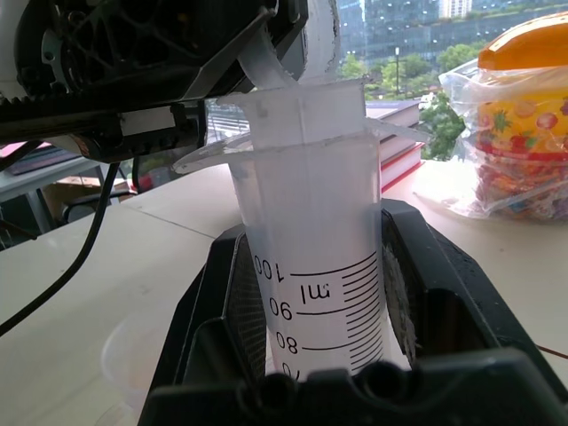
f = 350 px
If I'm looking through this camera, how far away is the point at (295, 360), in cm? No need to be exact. Its depth is about 9 centimetres.
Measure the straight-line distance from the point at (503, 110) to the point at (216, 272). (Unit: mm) About 387 millimetres, straight-line.
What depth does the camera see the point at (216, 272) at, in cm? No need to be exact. It's 8 centimetres away.
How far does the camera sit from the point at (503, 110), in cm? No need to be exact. The camera is 35 centimetres from the point at (503, 110).
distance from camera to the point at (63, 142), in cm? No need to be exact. The camera is 11 centimetres from the point at (63, 142).
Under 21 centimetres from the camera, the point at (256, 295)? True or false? true
